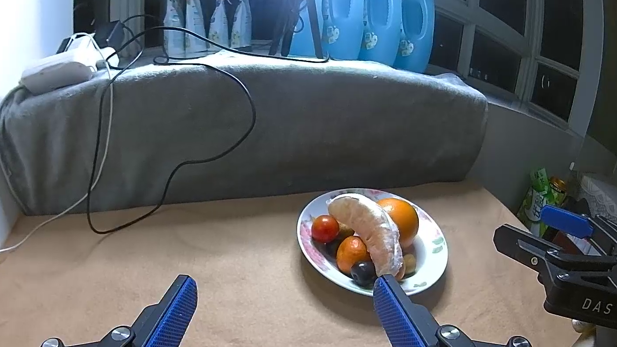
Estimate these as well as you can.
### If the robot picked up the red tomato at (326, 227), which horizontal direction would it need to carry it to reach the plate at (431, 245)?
Right.

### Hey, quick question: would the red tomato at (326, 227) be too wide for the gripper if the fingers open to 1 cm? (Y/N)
Y.

